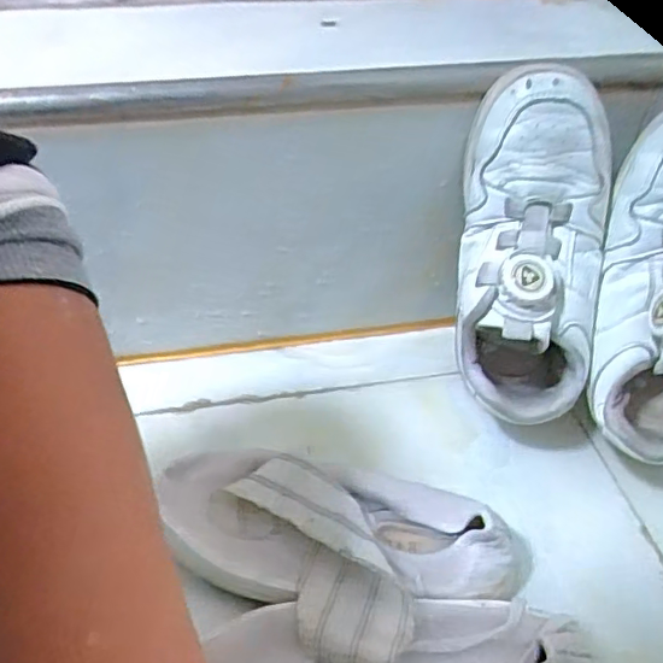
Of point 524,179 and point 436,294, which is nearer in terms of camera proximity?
point 524,179

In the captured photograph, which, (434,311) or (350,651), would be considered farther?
(434,311)

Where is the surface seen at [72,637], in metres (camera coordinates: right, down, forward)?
(-0.069, 0.082, 0.180)

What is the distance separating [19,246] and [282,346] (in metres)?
0.307

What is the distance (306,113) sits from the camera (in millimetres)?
378

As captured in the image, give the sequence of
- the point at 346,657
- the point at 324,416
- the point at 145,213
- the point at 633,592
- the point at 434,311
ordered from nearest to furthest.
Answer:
1. the point at 346,657
2. the point at 633,592
3. the point at 145,213
4. the point at 324,416
5. the point at 434,311

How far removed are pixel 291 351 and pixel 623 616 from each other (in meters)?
0.265

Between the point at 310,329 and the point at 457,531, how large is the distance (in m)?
0.190

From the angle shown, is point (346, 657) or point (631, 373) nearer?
point (346, 657)

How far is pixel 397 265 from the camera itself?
467 millimetres

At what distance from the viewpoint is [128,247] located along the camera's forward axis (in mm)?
419

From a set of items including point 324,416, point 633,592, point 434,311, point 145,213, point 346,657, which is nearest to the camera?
point 346,657

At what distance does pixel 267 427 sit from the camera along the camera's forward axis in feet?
1.468

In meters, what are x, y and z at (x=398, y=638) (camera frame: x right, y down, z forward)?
(0.031, 0.142, 0.310)

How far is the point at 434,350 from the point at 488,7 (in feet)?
0.814

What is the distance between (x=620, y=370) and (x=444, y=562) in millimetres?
150

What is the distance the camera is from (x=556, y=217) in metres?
0.381

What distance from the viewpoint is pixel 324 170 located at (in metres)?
0.402

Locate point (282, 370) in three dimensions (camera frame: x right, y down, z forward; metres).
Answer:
(-0.035, 0.028, 0.476)

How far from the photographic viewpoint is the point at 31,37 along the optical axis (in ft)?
1.513

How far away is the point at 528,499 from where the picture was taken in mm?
404

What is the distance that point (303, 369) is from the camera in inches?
18.77

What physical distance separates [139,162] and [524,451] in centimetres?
29.3
